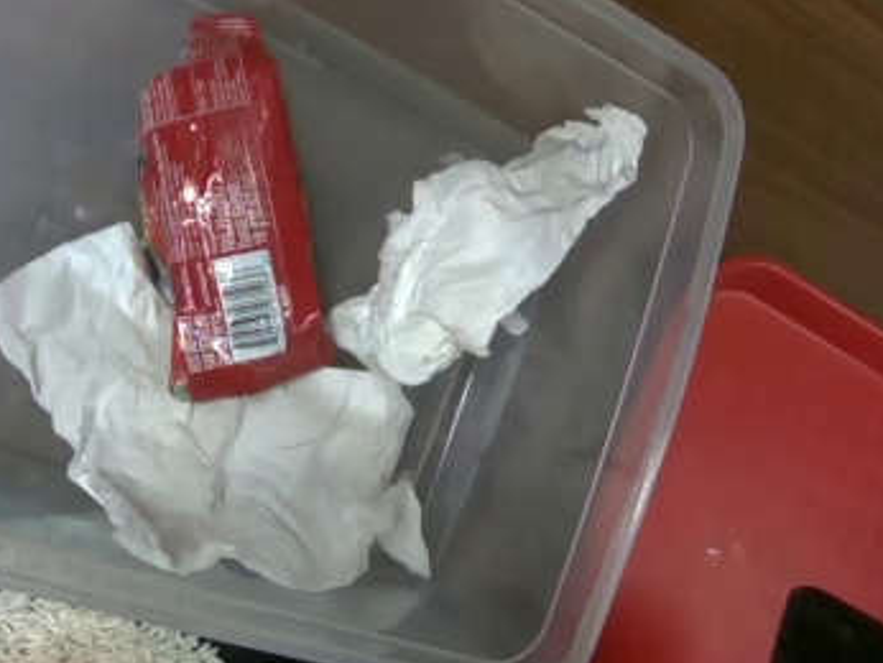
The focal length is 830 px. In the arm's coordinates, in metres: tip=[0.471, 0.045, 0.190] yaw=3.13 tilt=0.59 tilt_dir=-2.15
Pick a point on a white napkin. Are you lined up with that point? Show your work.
White napkin: at (243, 478)
Spot straight below the gripper: (188, 466)
Error right in the picture ≈ 0.019 m
Error up in the picture ≈ -0.005 m
Picture right, in the arm's axes = (cos(yaw), sin(yaw)) = (cos(3.13), sin(3.13)) = (-1.000, 0.012)
Picture up, in the arm's axes = (-sin(yaw), cos(yaw)) = (-0.012, -1.000)
Move = error right × picture right + error up × picture up = 0.019 × (-1.000, 0.012) + (-0.005) × (-0.012, -1.000) = (-0.019, 0.005) m
New position = tip + move = (0.471, 0.045) + (-0.019, 0.005) = (0.452, 0.050) m
Length of the move = √((-0.019)² + 0.005²) = 0.01965 m
Lined up (within 0.02 m)? 0.01965 < 0.02, so yes
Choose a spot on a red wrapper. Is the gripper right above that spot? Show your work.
Red wrapper: at (220, 197)
Spot straight below the gripper: (188, 466)
Error right in the picture ≈ 0.008 m
Error up in the picture ≈ 0.081 m
Picture right, in the arm's axes = (cos(yaw), sin(yaw)) = (cos(3.13), sin(3.13)) = (-1.000, 0.012)
Picture up, in the arm's axes = (-sin(yaw), cos(yaw)) = (-0.012, -1.000)
Move = error right × picture right + error up × picture up = 0.008 × (-1.000, 0.012) + 0.081 × (-0.012, -1.000) = (-0.009, -0.081) m
New position = tip + move = (0.471, 0.045) + (-0.009, -0.081) = (0.462, -0.036) m
Length of the move = √((-0.009)² + (-0.081)²) = 0.081 m
Lined up (within 0.02 m)? 0.081 ≥ 0.02, so no
